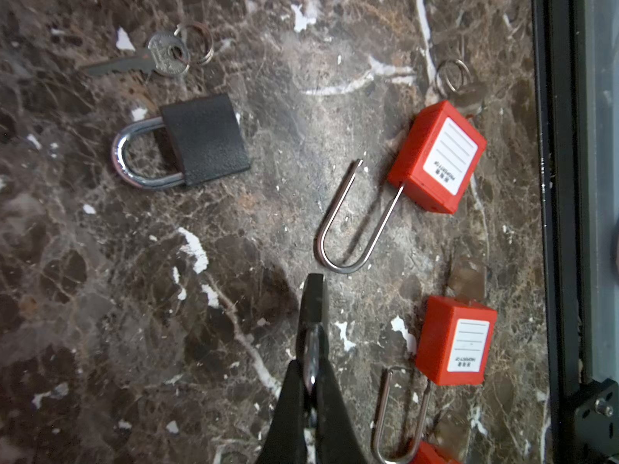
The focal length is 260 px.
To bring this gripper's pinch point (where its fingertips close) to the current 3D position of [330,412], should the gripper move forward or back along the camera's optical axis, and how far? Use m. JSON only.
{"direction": "back", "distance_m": 0.026}

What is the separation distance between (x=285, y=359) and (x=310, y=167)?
0.316 ft

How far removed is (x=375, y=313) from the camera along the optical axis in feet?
0.52

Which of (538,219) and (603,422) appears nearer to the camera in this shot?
(538,219)

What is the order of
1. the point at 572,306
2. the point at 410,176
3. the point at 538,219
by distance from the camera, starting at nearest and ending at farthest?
the point at 410,176
the point at 538,219
the point at 572,306

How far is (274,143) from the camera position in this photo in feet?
0.42

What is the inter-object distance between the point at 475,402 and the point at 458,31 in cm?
24.2

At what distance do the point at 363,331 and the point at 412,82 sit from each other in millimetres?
142

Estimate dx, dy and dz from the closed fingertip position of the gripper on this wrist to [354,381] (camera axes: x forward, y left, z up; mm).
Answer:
(63, -28, -35)

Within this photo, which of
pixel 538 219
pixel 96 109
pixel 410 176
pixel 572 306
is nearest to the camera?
pixel 96 109

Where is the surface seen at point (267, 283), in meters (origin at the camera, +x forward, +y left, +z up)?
(0.134, 0.021, -0.024)

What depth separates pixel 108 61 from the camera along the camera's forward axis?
0.337ft

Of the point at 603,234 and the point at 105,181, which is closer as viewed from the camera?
the point at 105,181

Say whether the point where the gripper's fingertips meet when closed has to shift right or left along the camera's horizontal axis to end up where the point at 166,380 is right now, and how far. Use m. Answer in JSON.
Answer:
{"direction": "left", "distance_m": 0.066}

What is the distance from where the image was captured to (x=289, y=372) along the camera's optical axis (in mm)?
87

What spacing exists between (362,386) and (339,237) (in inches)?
3.45

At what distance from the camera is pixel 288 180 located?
0.13m

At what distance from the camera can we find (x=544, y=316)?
0.22 meters

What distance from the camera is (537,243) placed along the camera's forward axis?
205 millimetres

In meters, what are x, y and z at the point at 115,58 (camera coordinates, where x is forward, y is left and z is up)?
(0.103, 0.078, 0.065)

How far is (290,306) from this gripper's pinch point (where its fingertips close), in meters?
0.05

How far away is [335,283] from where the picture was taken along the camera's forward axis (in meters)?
0.15

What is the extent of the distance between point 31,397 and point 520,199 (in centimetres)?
29.6

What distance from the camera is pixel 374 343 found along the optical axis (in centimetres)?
16.1

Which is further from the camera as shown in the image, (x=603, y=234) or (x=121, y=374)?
(x=603, y=234)

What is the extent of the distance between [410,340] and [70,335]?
6.98 inches

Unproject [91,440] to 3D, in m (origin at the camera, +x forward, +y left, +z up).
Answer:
(0.115, 0.094, -0.085)
